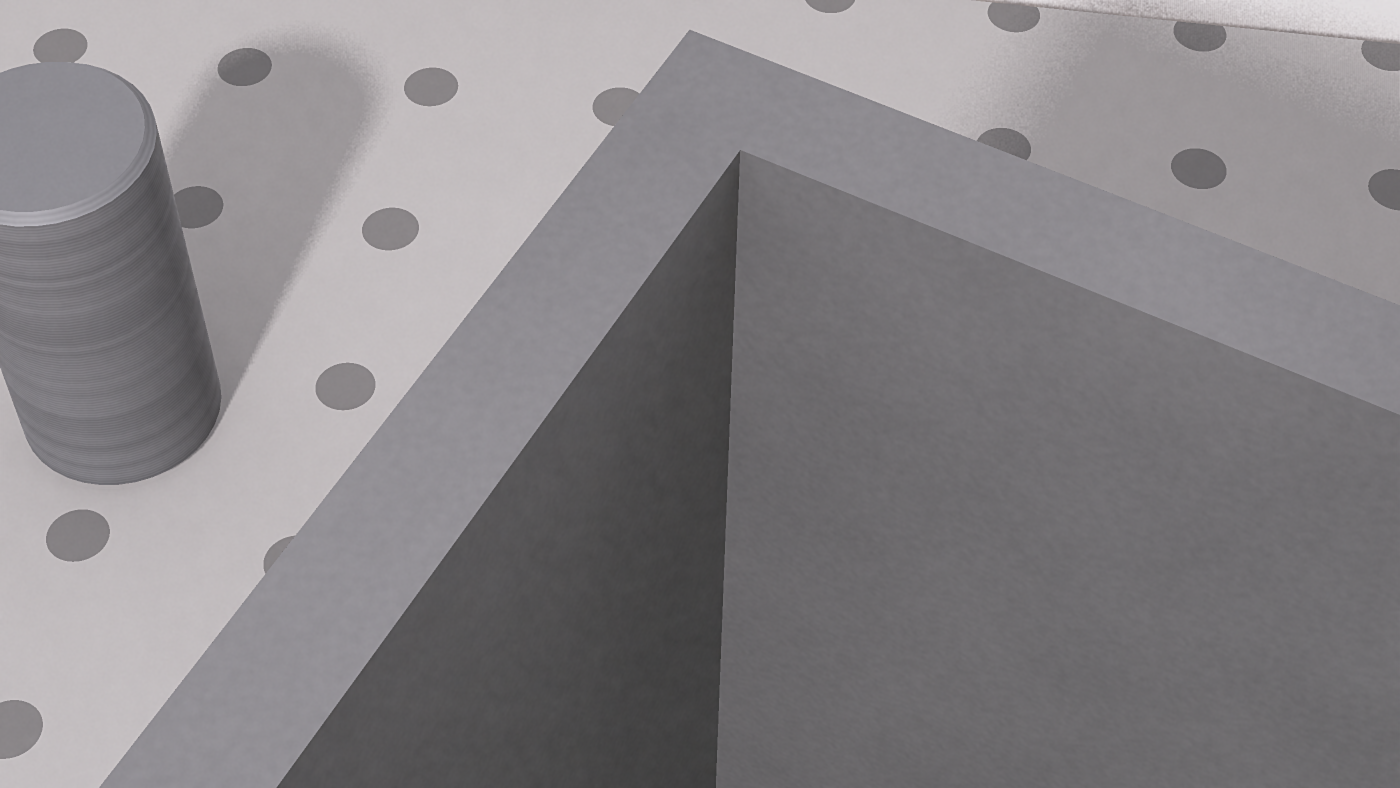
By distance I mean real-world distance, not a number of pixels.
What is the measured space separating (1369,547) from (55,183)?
0.662 ft

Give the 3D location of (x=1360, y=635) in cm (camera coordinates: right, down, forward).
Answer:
(4.8, 1.8, 17.2)

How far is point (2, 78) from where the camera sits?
32.3cm

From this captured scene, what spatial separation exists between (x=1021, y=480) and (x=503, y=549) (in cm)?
4.4

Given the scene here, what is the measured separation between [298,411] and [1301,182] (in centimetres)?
17.2

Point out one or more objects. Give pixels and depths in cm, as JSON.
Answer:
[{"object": "cylinder", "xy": [97, 281], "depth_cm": 32.0}]

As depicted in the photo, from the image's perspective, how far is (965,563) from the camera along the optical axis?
7.50 inches

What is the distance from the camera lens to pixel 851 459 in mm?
188

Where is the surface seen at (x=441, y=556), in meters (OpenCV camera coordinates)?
(-0.016, 0.010, 0.146)

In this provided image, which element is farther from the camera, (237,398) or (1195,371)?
(237,398)

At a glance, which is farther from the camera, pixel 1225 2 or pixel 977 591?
pixel 1225 2

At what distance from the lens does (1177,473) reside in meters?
0.17

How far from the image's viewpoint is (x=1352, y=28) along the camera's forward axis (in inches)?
17.22

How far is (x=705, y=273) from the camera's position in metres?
0.17

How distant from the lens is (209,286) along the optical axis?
38.1 centimetres

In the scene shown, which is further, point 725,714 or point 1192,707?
point 725,714

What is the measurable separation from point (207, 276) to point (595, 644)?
216mm

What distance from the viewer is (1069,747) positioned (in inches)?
7.99
